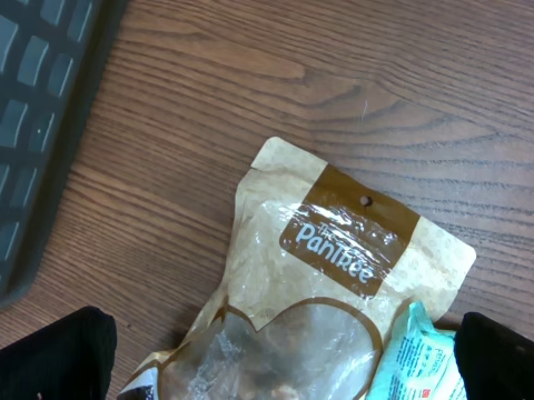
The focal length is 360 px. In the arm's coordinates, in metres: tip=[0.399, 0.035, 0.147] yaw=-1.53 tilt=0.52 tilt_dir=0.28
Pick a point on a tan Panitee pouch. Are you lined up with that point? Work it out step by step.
Tan Panitee pouch: pixel (338, 256)
Where the gripper would land: (307, 264)
Error right in the picture ≈ 0.019 m
Error up in the picture ≈ 0.005 m
Picture right, in the arm's axes = (cos(yaw), sin(yaw)) = (cos(-1.53), sin(-1.53)) = (0.041, -0.999)
Picture up, in the arm's axes = (-sin(yaw), cos(yaw)) = (0.999, 0.041)
Move = error right × picture right + error up × picture up = 0.019 × (0.041, -0.999) + 0.005 × (0.999, 0.041) = (0.006, -0.019) m
Target = tip + move = (0.399, 0.035) + (0.006, -0.019) = (0.405, 0.016) m
Distance to move = √(0.006² + (-0.019)²) = 0.01992 m
Lined up (within 0.02 m)? 0.01992 < 0.02, so yes
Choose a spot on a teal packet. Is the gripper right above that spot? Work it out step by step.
Teal packet: pixel (417, 371)
Where the gripper would land: (307, 264)
Error right in the picture ≈ 0.064 m
Error up in the picture ≈ -0.059 m
Picture right, in the arm's axes = (cos(yaw), sin(yaw)) = (cos(-1.53), sin(-1.53)) = (0.041, -0.999)
Picture up, in the arm's axes = (-sin(yaw), cos(yaw)) = (0.999, 0.041)
Move = error right × picture right + error up × picture up = 0.064 × (0.041, -0.999) + (-0.059) × (0.999, 0.041) = (-0.056, -0.066) m
Target = tip + move = (0.399, 0.035) + (-0.056, -0.066) = (0.343, -0.031) m
Distance to move = √((-0.056)² + (-0.066)²) = 0.087 m
Lined up (within 0.02 m)? 0.087 ≥ 0.02, so no
